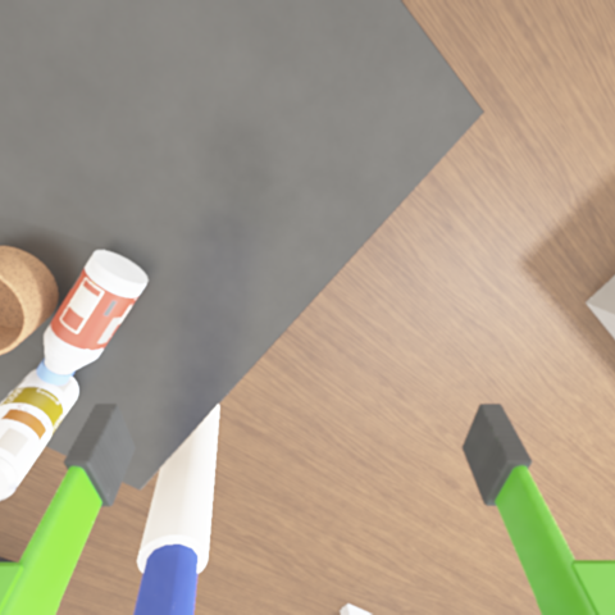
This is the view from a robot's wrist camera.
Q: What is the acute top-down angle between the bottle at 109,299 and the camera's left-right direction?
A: Roughly 52°.
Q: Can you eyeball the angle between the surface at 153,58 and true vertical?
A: Roughly 90°.
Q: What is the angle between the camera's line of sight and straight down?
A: Roughly 23°.
